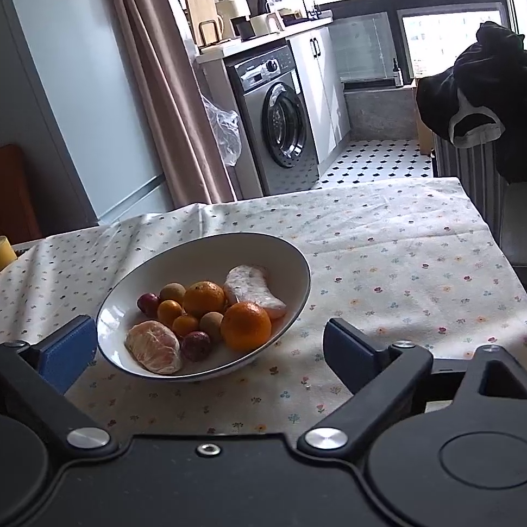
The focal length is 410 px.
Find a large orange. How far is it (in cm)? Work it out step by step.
Pixel: (246, 325)
Opposite edges: (234, 304), (256, 348)
Size in the image = sqrt((256 - 234)^2 + (348 - 304)^2) = 49 px
Actual size: about 4.0 cm
Depth = focal length * actual size / size in the image = 410 * 4.0 / 49 = 33.5 cm
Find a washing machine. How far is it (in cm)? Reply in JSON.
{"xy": [264, 80], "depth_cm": 182.9}
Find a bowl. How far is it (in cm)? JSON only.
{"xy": [210, 256], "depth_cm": 44.5}
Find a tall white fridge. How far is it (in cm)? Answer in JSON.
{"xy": [35, 45], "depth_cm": 97.6}
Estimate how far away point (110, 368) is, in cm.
36.1
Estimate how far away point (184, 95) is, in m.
1.366
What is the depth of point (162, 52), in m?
1.275
